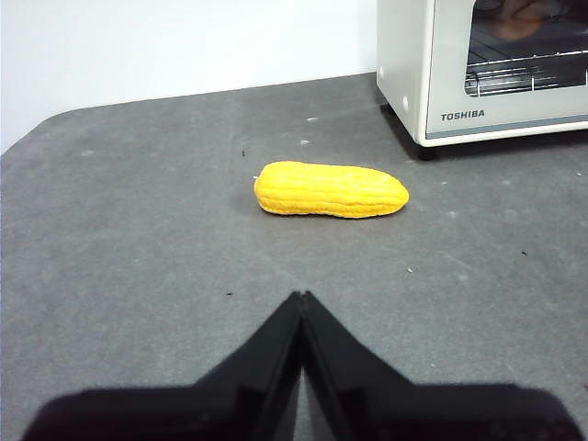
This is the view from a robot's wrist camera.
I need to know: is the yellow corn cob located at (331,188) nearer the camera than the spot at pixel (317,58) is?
Yes
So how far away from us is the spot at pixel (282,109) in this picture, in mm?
627
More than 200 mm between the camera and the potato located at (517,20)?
Yes
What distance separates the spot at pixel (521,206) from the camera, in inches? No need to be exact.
14
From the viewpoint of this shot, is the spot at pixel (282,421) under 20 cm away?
Yes
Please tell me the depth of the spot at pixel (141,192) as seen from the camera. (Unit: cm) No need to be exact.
45
